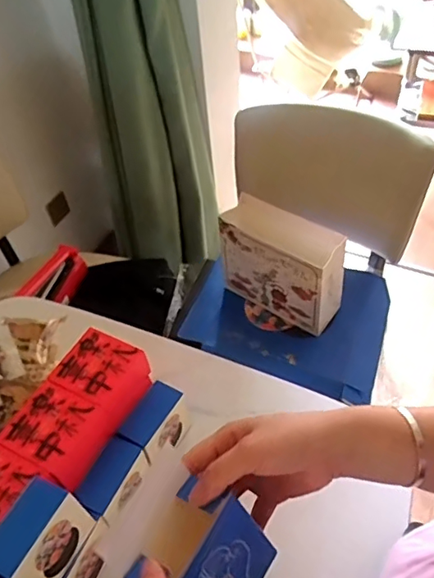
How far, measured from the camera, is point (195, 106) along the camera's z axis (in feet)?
4.771

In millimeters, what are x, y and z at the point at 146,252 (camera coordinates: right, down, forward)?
(-235, -124, 1765)

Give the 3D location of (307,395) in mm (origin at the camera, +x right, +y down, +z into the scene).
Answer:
(133, 156, 766)

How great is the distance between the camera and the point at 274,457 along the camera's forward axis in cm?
39.5

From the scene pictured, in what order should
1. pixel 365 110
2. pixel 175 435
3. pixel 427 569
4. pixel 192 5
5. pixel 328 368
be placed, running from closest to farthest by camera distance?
pixel 427 569 < pixel 175 435 < pixel 328 368 < pixel 192 5 < pixel 365 110

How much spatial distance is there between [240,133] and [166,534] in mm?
1011

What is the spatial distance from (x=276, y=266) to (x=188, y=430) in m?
0.444

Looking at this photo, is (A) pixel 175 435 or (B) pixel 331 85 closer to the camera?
(A) pixel 175 435

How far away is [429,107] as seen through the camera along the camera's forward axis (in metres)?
1.961

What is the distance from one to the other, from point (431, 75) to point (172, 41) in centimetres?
139.3

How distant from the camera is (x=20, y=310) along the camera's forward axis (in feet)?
2.930

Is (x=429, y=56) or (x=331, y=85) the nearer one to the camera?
(x=429, y=56)

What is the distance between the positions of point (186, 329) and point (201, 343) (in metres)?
0.059

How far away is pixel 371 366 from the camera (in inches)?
42.83

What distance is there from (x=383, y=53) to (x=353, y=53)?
15.6 cm

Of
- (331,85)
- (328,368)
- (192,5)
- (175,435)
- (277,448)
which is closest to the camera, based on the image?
(277,448)

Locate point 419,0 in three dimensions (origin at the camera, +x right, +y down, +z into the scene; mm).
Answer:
(927, -1322, 2312)

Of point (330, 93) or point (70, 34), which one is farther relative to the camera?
point (330, 93)

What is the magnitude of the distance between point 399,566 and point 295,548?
0.737 feet

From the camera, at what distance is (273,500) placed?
17.45 inches

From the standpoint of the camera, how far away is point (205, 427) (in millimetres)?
732

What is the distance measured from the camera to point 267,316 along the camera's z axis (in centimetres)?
117.9

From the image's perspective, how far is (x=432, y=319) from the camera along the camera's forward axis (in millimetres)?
1652
